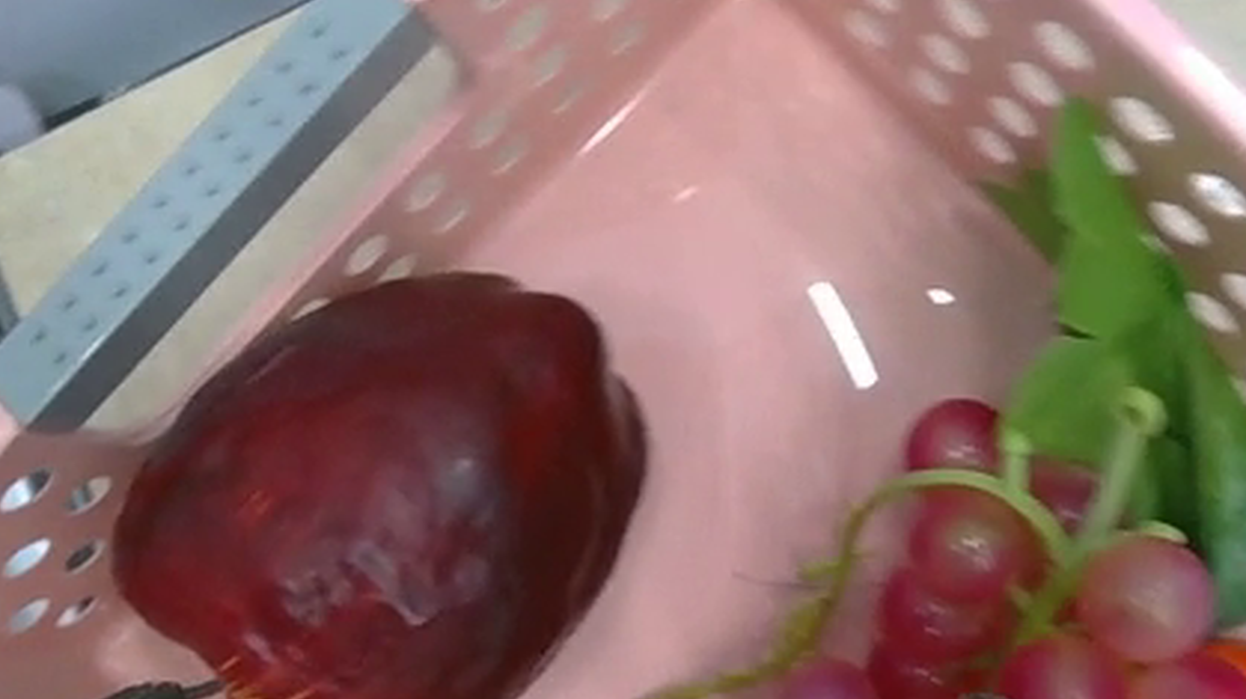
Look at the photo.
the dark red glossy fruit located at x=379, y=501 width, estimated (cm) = 7.8
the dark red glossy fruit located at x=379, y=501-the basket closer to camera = dark red glossy fruit
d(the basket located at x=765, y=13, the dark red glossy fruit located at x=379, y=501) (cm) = 12.9
